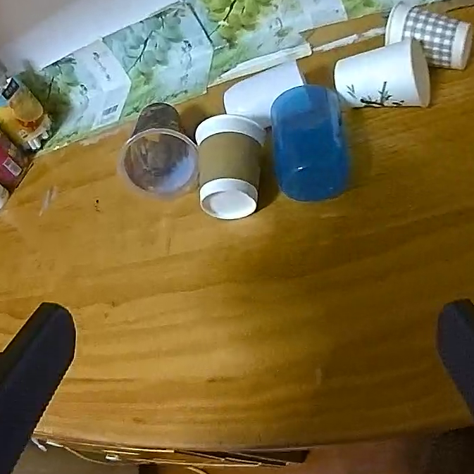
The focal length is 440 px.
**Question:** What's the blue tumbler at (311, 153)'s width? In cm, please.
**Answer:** It's about 6.4 cm across.

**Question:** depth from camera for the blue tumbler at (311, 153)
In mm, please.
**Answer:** I'd say 366 mm.

